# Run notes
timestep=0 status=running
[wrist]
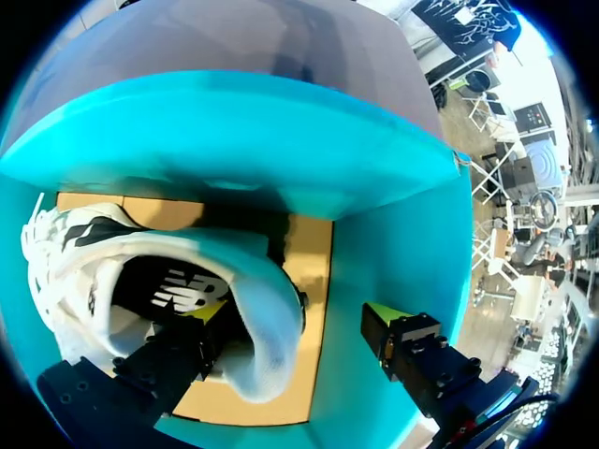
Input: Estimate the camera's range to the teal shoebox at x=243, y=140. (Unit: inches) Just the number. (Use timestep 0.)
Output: 2.5
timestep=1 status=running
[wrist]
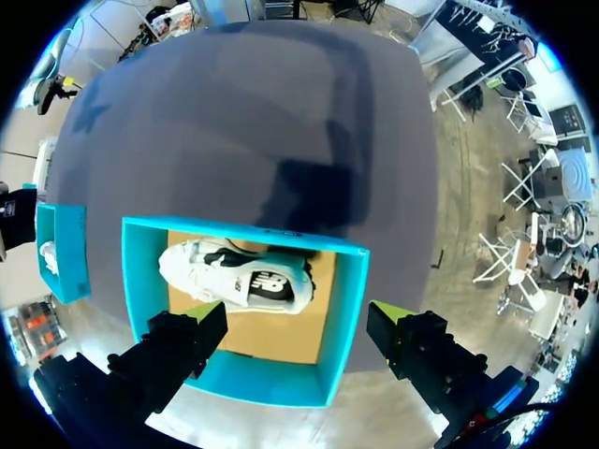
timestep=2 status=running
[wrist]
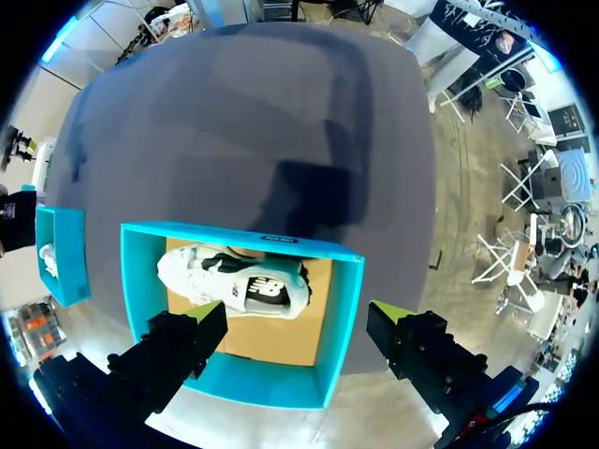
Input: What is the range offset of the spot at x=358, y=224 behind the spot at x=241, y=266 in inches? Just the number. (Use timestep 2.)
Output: 3.2
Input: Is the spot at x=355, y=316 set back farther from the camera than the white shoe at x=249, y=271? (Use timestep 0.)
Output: yes
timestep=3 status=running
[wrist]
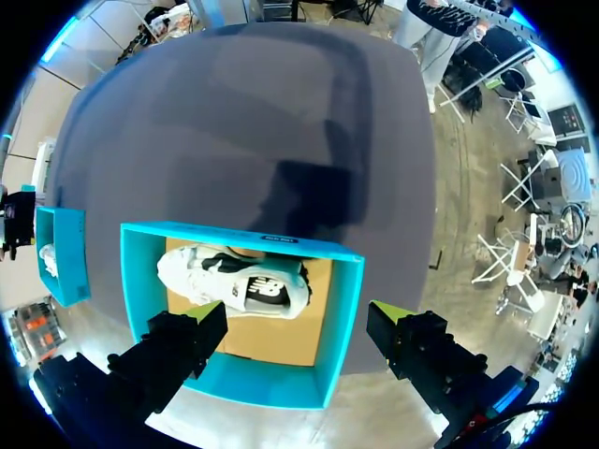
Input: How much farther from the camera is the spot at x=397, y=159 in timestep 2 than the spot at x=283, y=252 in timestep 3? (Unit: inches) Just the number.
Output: 5.7
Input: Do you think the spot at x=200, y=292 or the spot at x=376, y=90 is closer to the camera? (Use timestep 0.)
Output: spot at x=200, y=292
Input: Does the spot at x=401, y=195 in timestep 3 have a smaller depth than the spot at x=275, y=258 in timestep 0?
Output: no
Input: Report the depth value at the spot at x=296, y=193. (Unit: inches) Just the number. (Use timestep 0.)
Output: 4.6
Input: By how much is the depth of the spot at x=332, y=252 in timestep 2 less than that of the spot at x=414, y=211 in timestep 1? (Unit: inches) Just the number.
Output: 5.0
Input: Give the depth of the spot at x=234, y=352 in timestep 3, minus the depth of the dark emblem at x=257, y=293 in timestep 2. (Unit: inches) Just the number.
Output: 2.0
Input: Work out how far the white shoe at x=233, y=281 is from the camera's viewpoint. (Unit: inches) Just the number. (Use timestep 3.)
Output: 10.8
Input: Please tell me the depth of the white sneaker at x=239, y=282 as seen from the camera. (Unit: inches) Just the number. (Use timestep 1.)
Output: 10.5
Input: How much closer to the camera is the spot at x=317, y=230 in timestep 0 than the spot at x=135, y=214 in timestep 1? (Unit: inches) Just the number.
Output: 6.8
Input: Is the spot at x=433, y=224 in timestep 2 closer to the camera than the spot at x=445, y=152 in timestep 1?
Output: yes
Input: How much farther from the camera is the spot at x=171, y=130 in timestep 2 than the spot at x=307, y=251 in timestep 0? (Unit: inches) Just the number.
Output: 6.8
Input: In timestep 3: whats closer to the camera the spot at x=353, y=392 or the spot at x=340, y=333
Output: spot at x=340, y=333
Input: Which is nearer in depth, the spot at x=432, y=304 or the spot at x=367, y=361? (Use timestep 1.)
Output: spot at x=367, y=361
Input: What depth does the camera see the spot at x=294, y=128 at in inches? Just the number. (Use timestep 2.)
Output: 14.4
